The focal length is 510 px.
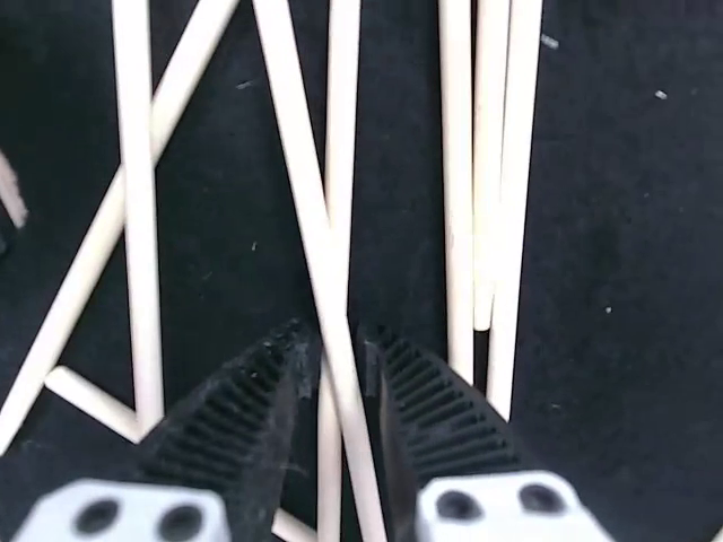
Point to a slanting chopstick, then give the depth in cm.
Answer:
(311,215), 10.7 cm

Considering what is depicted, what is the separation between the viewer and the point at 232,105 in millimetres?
103

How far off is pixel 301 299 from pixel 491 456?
52 millimetres

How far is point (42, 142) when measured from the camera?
105 mm

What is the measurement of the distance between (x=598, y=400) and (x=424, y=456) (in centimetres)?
6.4

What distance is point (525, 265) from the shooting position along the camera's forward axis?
0.115 m

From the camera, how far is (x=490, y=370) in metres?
0.121

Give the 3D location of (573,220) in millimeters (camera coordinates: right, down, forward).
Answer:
(48, -10, 113)

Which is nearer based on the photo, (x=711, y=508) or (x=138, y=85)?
(x=138, y=85)

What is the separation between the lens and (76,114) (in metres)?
0.103

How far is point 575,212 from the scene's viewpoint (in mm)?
112

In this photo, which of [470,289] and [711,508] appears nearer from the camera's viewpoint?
[470,289]

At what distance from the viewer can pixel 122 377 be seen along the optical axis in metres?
0.121

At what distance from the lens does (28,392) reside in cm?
12.0

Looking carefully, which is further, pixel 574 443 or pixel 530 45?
pixel 574 443

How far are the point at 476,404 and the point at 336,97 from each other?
6.5 centimetres

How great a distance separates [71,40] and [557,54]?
95 millimetres

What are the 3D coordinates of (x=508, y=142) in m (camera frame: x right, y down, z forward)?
(0.031, -0.025, 0.104)
